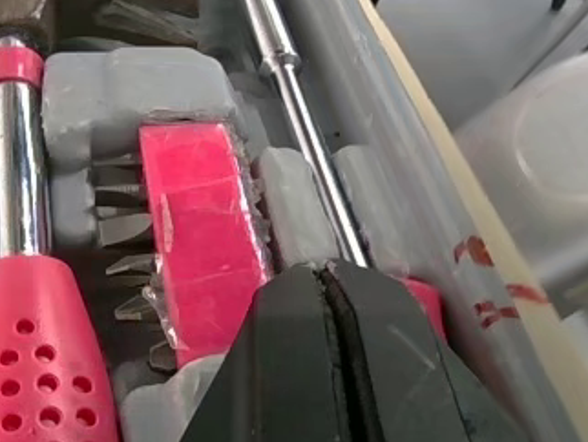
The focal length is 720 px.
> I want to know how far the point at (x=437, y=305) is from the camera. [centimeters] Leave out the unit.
10.6
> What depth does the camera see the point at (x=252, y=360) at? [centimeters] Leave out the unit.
7.4
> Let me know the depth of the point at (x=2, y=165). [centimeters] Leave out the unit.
11.0
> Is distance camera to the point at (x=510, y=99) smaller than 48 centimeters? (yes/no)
Yes
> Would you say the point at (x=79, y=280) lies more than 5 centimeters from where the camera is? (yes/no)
Yes
